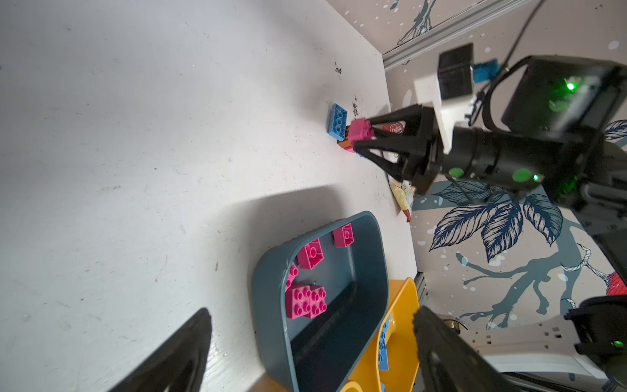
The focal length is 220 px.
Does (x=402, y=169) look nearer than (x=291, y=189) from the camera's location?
Yes

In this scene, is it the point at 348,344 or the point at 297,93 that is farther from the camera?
the point at 297,93

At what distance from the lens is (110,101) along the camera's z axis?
17.1 cm

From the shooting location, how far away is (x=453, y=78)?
185mm

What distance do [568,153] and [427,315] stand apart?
264 millimetres

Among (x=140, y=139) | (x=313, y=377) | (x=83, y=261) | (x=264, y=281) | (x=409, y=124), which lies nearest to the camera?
(x=83, y=261)

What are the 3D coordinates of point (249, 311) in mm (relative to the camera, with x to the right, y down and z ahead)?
(-69, 122, 241)

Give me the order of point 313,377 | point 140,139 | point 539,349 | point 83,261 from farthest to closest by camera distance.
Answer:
point 539,349 > point 313,377 > point 140,139 > point 83,261

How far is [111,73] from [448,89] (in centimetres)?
27.8

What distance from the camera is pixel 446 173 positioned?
0.266 m

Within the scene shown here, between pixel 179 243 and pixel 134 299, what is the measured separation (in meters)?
0.047

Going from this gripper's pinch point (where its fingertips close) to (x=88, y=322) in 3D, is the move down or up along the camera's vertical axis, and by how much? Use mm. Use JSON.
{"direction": "down", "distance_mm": 32}

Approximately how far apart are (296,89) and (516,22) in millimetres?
659

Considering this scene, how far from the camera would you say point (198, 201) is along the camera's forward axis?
0.701 ft

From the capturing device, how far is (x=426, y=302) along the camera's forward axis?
793mm

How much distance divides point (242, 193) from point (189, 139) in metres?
0.074

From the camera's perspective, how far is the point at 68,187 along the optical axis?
148 mm

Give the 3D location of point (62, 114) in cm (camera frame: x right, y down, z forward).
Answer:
(-17.1, -4.9, 15.0)

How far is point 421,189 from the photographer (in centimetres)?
27.1

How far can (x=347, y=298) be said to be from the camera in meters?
0.388

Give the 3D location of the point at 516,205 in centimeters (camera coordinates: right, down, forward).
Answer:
(57.2, 3.8, 61.8)

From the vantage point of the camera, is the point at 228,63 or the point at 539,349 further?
the point at 539,349

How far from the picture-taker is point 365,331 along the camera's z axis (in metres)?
0.322

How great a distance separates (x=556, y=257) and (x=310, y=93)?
0.752 meters

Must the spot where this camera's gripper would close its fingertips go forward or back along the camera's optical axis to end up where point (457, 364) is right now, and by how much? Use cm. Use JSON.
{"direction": "back", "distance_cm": 2.6}

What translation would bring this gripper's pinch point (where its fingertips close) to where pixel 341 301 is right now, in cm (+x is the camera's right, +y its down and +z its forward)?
(4.9, 12.3, 28.0)

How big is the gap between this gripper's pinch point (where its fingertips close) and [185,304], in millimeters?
155
